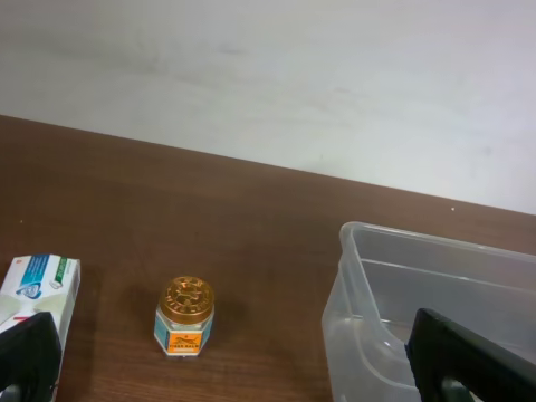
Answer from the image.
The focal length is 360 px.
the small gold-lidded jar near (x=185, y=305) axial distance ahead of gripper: 127 mm
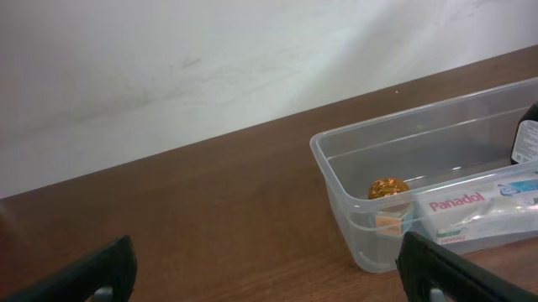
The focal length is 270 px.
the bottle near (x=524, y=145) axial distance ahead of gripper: 209 mm
